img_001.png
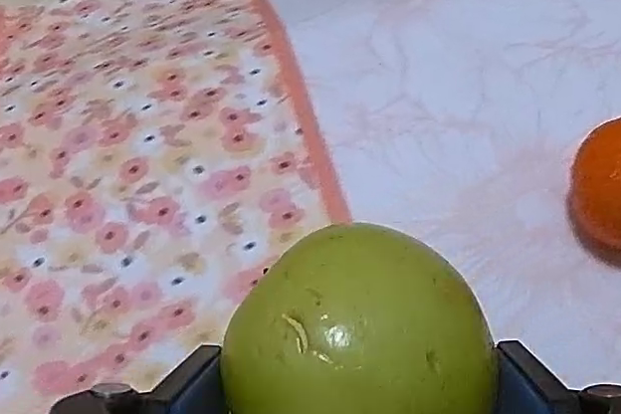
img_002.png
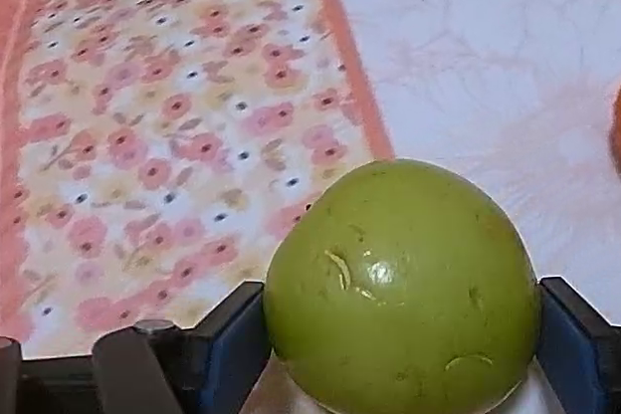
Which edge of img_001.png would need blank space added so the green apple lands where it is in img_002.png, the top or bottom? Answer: bottom
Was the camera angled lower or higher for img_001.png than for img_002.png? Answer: higher
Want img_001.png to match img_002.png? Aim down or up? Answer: down
